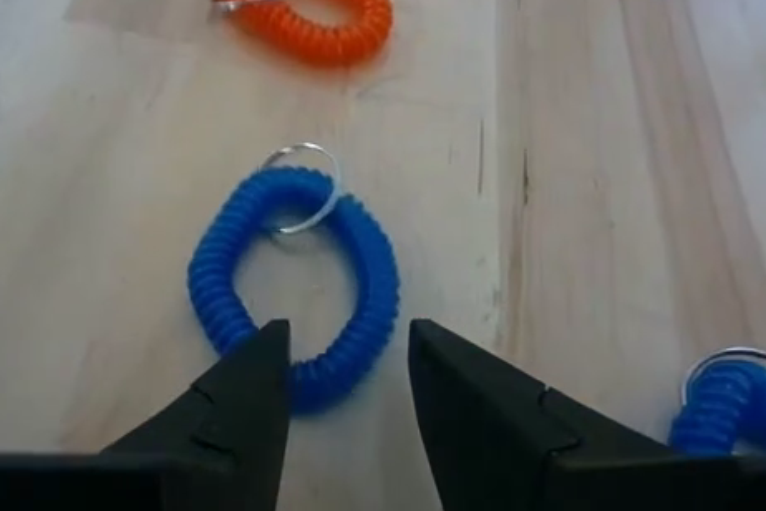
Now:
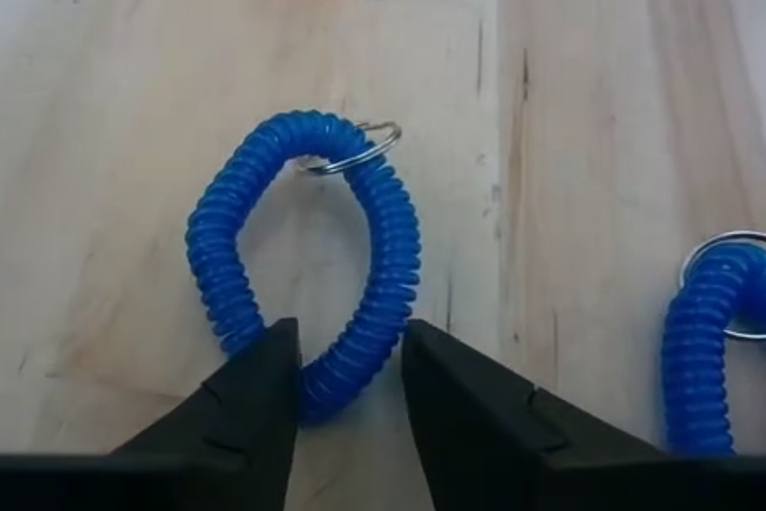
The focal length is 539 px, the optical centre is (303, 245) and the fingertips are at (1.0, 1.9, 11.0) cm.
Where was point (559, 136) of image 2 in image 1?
[557, 241]
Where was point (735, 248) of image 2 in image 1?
[736, 365]
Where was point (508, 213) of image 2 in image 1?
[508, 315]
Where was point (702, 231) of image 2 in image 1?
[702, 345]
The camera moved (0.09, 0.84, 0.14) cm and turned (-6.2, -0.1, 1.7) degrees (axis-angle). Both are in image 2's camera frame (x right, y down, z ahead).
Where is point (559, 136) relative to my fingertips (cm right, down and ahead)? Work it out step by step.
In image 1: (557, 241)
Lens distortion: small
With the camera's turn undone = (557, 241) rotated by (6.2, 0.1, -1.7) degrees = (559, 175)
Shift in y = 175 - 136 = 39 px
Pixels from centre = 175 - 245 = -70 px
Depth = (focal length * move down - pixels from centre * move ahead) / shift = (539 * 0.84 - (-70) * 0.14) / 39 = (452.76 - (-9.8)) / 39 = 462.56 / 39 = 11.9 cm
Right of the camera = (x - centre x) * depth / focal length = (559 - 303) * 11.9 / 539 = 5.7 cm
Down from the camera = (y - centre y) * depth / focal length = (136 - 245) * 11.9 / 539 = -2.4 cm
From the fingertips = (right, down, depth) - fingertips = (5.7, -2.4, 11.9) - (1.0, 1.9, 11.0) = (4.7, -4.3, 0.9) cm
Between the fingers? no
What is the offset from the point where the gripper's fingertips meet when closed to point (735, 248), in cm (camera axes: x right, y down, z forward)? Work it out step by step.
In image 1: (736, 365)
Lens distortion: small
With the camera's turn undone = (736, 365) rotated by (6.2, 0.1, -1.7) degrees = (733, 293)
Shift in y = 293 - 248 = 45 px
Pixels from centre = 293 - 245 = 48 px
Depth = (focal length * move down - pixels from centre * move ahead) / shift = (539 * 0.84 - 48 * 0.14) / 45 = (452.76 - 6.72) / 45 = 446.04 / 45 = 9.9 cm
Right of the camera ≈ 8.1 cm
Down from the camera ≈ 0.0 cm
From the fingertips = (right, down, depth) - fingertips = (8.1, 0.0, 9.9) - (1.0, 1.9, 11.0) = (7.1, -1.9, -1.1) cm
Between the fingers? no
